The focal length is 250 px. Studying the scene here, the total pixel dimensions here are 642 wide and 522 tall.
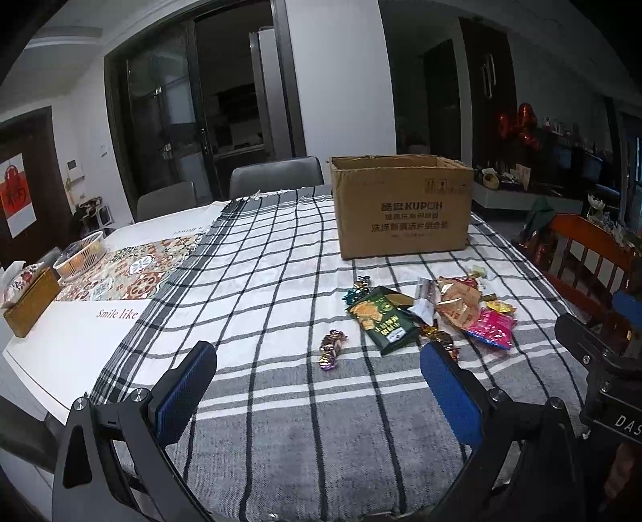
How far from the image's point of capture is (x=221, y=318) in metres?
0.327

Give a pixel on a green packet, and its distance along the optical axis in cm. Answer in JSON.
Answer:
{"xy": [381, 319], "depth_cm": 27.2}

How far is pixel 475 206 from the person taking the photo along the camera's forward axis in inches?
86.57

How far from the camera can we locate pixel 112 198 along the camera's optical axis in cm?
155.4

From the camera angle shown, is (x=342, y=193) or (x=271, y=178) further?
(x=271, y=178)

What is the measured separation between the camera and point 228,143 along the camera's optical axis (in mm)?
3326

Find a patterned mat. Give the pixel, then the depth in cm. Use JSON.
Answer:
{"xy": [133, 270], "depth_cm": 50.4}

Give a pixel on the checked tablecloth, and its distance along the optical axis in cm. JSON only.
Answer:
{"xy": [261, 280], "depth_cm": 39.4}

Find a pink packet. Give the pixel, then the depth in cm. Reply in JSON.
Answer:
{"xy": [492, 327], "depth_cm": 22.0}

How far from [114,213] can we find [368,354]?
2436 millimetres

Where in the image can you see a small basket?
[80, 254]

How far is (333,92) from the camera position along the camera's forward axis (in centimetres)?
122.7

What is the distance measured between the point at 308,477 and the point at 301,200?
704 millimetres

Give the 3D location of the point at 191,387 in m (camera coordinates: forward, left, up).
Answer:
(0.077, 0.048, -0.043)

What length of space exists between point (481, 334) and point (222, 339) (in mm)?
312

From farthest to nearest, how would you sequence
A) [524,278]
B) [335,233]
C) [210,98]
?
[210,98] → [335,233] → [524,278]

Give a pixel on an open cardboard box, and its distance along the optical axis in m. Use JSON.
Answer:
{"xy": [402, 208], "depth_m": 0.357}

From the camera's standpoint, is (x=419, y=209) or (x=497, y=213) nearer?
(x=419, y=209)

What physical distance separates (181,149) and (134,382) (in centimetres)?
185.6

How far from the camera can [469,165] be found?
7.030ft

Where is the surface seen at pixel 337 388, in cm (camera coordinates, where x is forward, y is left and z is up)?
(22.3, -1.9, -11.3)

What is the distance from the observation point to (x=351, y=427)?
0.187m

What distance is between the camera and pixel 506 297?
0.928ft
